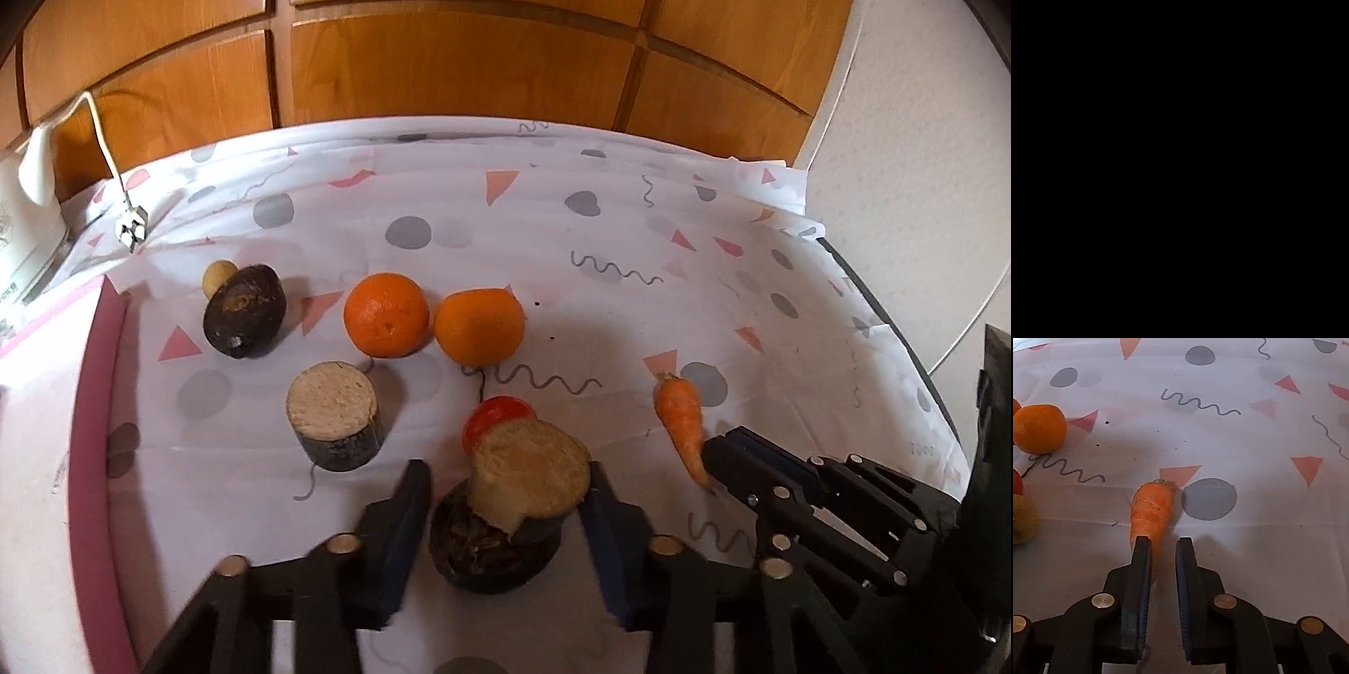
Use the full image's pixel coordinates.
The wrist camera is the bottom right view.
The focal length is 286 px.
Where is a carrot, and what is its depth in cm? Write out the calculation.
Location: (1152, 510)
Opposite edges: (1129, 514), (1170, 526)
Apparent size = sqrt((1170 - 1129)**2 + (526 - 514)**2) = 43 px
Real size ~ 2.1 cm
Depth = focal length * real size / apparent size = 286 * 2.1 / 43 = 14.0 cm
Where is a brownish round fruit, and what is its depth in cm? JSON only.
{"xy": [1016, 518], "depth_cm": 12.9}
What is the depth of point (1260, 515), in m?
0.146
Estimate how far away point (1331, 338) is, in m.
0.324
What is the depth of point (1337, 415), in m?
0.210
